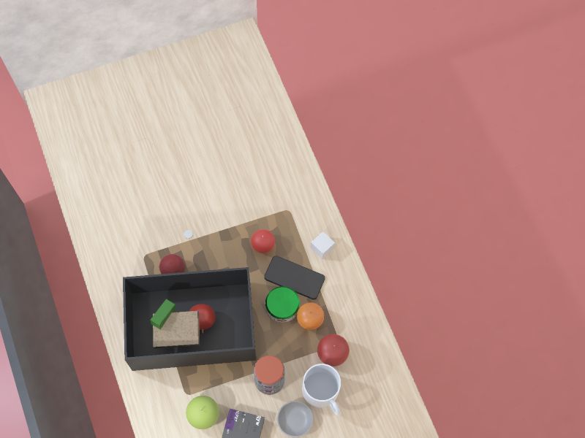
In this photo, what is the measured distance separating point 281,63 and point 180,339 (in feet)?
4.823

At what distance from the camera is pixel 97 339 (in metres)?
2.958

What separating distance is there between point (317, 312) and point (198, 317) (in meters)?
0.287

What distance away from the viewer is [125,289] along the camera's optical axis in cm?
217.5

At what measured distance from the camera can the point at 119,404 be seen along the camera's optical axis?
2.883 meters

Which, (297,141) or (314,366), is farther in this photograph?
(297,141)

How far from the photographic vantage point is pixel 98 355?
115.71 inches

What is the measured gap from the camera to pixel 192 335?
2.168m

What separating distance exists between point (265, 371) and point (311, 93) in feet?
4.759

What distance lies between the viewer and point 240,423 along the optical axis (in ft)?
7.057

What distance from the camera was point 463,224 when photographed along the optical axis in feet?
10.252

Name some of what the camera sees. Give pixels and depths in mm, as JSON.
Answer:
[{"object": "ball", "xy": [172, 264], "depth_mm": 2255}, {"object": "bowl", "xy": [295, 419], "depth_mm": 2181}]

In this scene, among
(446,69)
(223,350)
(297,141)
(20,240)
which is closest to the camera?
(223,350)

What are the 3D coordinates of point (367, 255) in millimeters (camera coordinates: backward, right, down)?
(-3078, 251, 124)

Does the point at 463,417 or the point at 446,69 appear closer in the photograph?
the point at 463,417

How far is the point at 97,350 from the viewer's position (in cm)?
294.6

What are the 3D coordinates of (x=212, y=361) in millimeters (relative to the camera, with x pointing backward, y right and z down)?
(-2206, -192, 343)

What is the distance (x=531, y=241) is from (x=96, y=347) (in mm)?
1486
